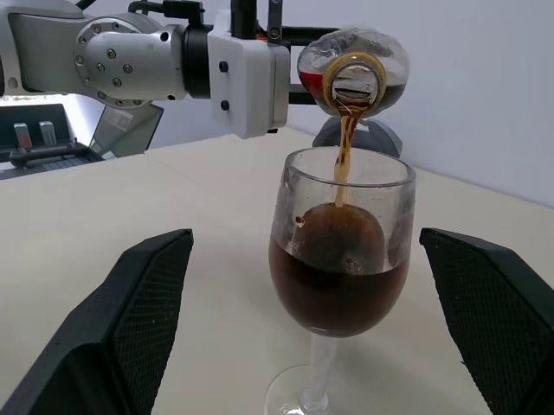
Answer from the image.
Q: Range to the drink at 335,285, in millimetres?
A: 152 mm.
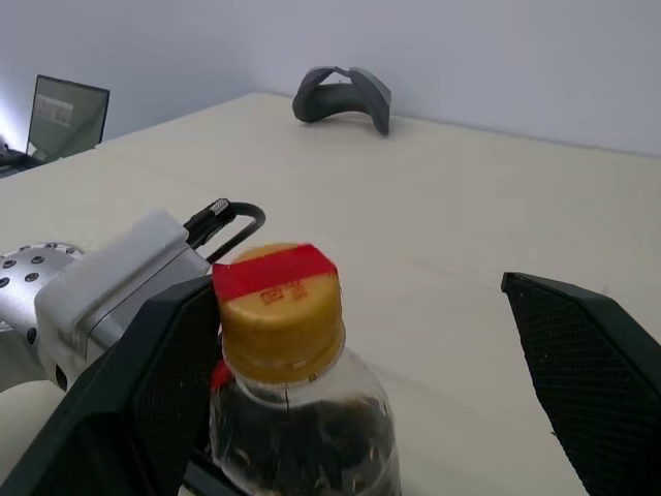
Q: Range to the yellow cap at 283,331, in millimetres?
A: 87 mm.
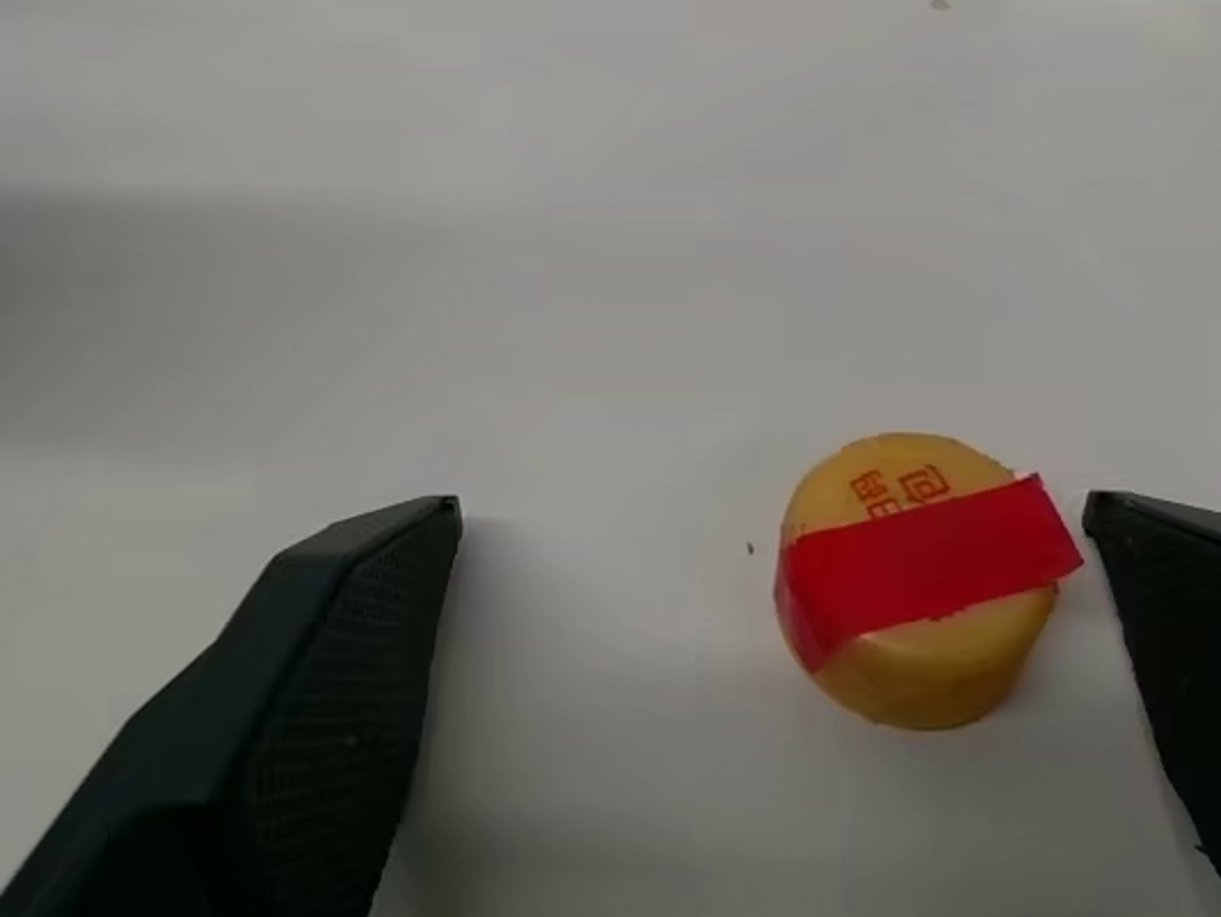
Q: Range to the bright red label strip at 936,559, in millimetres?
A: 90 mm.
